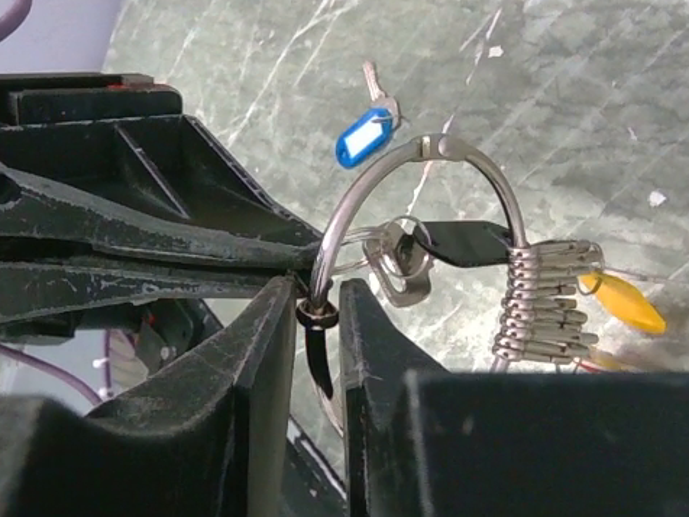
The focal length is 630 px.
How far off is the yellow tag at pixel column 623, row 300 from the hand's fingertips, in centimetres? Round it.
Estimated at 15 centimetres.
